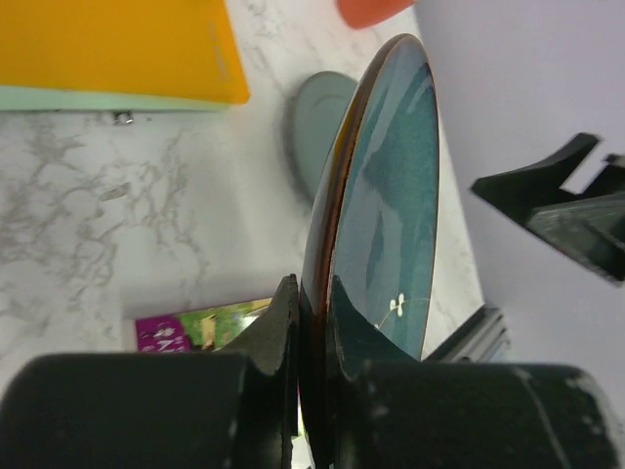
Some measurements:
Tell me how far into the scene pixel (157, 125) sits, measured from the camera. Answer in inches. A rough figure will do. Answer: 13 in, roughly.
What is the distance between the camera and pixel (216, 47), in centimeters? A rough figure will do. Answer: It's roughly 35 cm from the lens.
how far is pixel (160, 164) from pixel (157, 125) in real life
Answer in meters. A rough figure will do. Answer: My estimate is 0.03 m.
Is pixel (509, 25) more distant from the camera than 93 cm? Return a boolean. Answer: false
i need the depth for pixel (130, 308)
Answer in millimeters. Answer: Its depth is about 286 mm.
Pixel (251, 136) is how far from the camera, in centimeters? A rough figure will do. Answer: Its depth is about 40 cm.
